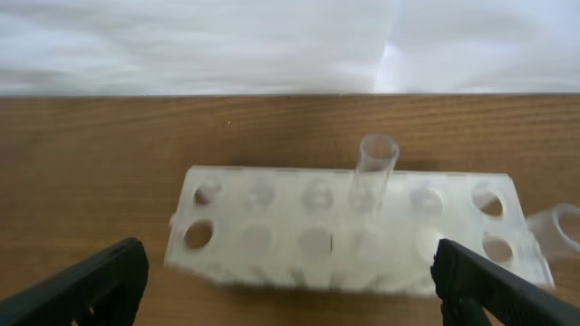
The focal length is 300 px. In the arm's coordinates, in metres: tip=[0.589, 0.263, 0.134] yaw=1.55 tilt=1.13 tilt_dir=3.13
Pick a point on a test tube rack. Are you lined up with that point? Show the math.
Test tube rack: pixel (271, 244)
Where the gripper would land if lowered straight down: (301, 281)
Error right in the picture ≈ -0.016 m
Error up in the picture ≈ 0.018 m
Picture right, in the arm's axes = (cos(yaw), sin(yaw)) = (cos(1.55), sin(1.55)) = (0.021, 1.000)
Picture up, in the arm's axes = (-sin(yaw), cos(yaw)) = (-1.000, 0.021)
Move = error right * picture right + error up * picture up = -0.016 * (0.021, 1.000) + 0.018 * (-1.000, 0.021) = (-0.018, -0.016) m
Target = tip + move = (0.589, 0.263) + (-0.018, -0.016) = (0.571, 0.247) m
Length of the move = sqrt((-0.018)^2 + (-0.016)^2) = 0.024 m
Lined up (within 0.02 m)? 0.024 >= 0.02, so no
